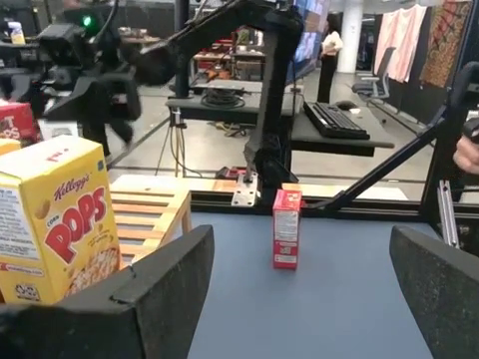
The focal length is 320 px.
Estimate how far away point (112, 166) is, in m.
3.11
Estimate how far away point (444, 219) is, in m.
0.67
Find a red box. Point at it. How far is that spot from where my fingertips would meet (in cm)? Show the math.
Where the fingertips would meet: at (304, 239), depth ≈ 11.0 cm
Red box: at (287, 202), depth ≈ 52.3 cm
Forward = object depth - fingertip depth = 52.3 - 11.0 = 41.3 cm
Right of the fingertips ≈ 1.2 cm
Down from the fingertips ≈ 1.4 cm
Total distance = √(forward² + right² + down²) = √(41.3² + 1.2² + 1.4²) = 41.3 cm
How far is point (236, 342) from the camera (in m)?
0.42
